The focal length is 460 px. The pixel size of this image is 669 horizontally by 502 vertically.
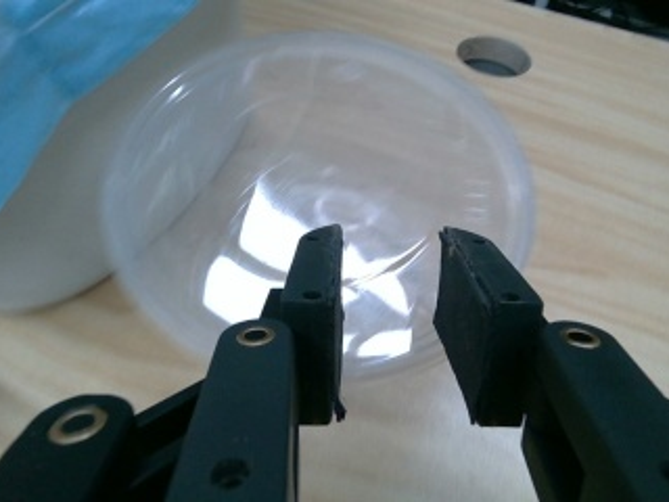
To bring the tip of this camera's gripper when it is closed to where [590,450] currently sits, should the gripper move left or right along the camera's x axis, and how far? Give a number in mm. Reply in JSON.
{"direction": "right", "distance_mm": 17}

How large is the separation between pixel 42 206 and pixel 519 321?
0.465ft

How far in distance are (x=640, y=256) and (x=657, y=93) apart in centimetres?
14.5

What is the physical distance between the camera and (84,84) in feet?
0.383

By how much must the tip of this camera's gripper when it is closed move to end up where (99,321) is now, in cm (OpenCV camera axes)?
(-10.4, 2.1, 6.7)

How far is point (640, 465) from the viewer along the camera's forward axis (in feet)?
0.154

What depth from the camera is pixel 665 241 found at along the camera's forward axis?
20.9cm

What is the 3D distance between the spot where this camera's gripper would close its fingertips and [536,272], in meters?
0.113

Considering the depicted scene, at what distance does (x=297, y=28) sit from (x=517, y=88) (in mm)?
151

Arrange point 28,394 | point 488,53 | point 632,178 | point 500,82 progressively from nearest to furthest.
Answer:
point 28,394, point 632,178, point 500,82, point 488,53

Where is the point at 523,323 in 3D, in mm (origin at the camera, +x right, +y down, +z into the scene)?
(31, 12, 74)

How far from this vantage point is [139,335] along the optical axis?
175 mm

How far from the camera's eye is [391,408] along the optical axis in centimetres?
16.1

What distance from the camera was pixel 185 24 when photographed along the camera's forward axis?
163mm

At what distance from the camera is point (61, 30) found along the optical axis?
0.107 meters

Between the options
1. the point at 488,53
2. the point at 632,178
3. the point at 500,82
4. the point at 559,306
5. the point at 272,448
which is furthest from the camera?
the point at 488,53

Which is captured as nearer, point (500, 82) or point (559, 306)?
point (559, 306)

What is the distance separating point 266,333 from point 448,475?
0.107 meters

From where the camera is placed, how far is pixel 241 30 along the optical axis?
20.6 centimetres

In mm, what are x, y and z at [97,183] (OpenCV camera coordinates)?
(-79, -23, 155)

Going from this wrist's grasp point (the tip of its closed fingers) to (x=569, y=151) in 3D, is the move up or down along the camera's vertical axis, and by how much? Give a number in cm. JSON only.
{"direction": "up", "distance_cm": 6.1}

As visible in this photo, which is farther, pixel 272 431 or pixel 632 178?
pixel 632 178

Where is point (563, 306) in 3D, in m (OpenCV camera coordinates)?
(0.096, 0.023, 0.186)

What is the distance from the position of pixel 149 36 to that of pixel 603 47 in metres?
0.316

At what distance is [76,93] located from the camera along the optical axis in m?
0.116

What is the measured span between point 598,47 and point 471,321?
320mm

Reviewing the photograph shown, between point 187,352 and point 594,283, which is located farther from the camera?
point 594,283
